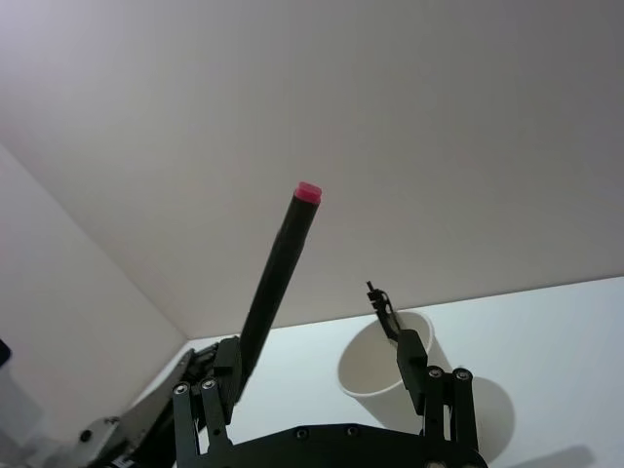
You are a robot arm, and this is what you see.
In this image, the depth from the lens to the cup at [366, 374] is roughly 338 mm.
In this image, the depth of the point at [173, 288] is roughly 848 mm.
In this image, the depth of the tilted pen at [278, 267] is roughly 197 mm.
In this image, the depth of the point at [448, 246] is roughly 433 mm.
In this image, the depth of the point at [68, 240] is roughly 812 mm.
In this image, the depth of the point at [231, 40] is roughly 404 mm.
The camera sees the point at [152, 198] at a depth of 660 mm.
